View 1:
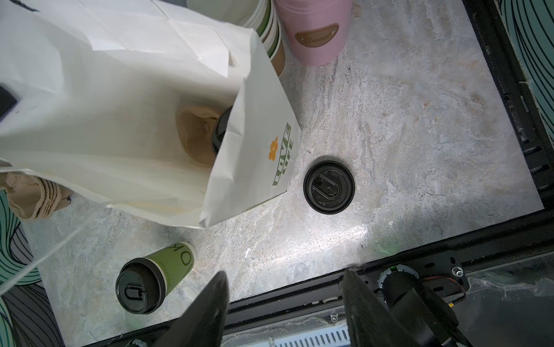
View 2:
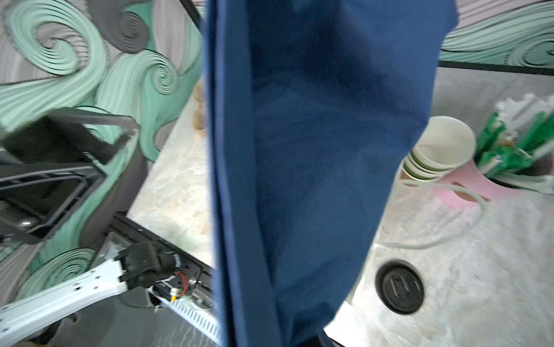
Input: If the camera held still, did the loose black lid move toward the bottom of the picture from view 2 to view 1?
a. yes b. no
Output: b
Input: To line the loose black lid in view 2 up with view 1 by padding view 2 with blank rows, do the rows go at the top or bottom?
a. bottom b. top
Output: a
